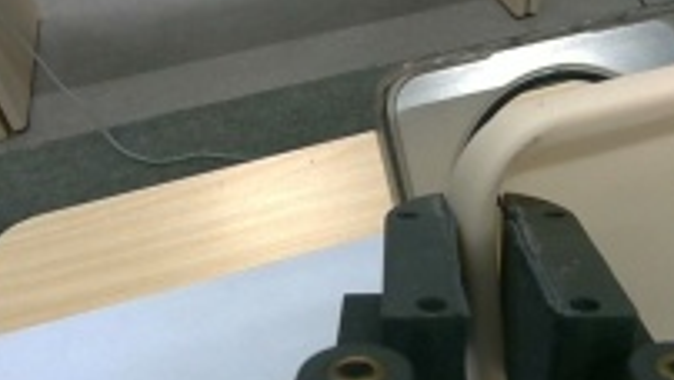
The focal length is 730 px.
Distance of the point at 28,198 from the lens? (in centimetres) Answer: 150.4 cm, roughly.
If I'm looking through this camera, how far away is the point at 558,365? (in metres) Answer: It's 0.074 m away.
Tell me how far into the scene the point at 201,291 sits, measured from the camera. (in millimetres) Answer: Looks like 300 mm.
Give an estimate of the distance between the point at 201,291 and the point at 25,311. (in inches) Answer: ~3.6 in
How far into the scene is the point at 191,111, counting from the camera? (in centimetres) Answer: That's 165.6 cm.
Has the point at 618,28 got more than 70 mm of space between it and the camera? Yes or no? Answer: Yes.
